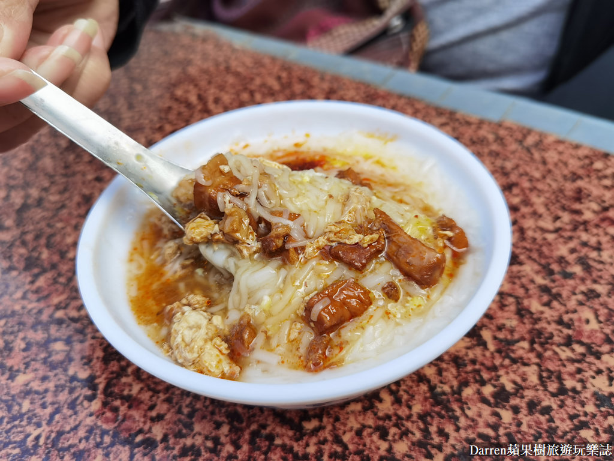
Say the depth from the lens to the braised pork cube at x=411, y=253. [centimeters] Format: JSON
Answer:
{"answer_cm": 19.0}
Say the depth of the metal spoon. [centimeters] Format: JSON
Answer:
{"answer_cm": 20.7}
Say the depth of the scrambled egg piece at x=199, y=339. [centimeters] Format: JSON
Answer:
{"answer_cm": 18.0}
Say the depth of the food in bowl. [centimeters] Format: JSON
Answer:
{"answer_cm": 19.3}
